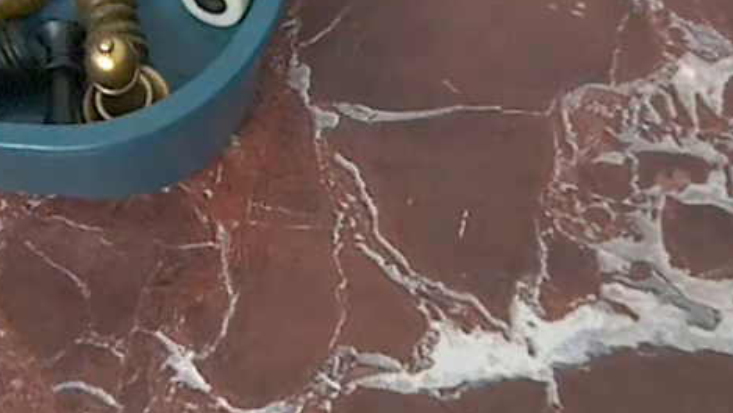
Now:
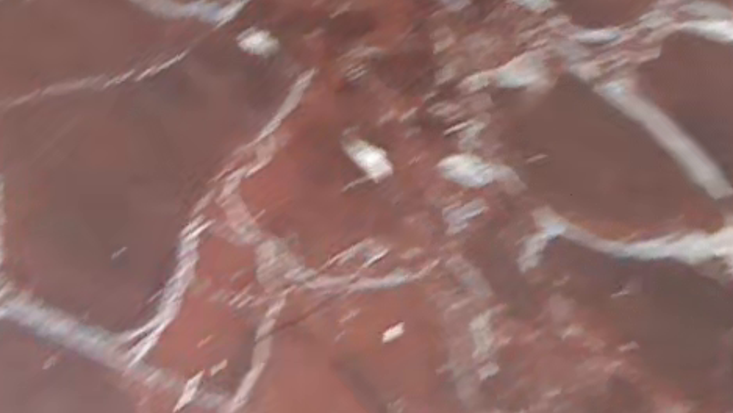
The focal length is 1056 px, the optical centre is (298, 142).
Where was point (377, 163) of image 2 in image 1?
out of view
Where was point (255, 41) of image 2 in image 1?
out of view
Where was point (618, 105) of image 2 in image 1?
out of view
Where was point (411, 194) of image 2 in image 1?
out of view
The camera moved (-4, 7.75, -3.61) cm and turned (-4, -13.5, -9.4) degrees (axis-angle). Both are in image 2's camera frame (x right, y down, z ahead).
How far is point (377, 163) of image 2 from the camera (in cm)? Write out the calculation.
In image 1: out of view, so can't triangulate
Estimated depth: about 30.5 cm
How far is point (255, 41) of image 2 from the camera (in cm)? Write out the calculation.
In image 1: out of view, so can't triangulate
Estimated depth: about 32.4 cm
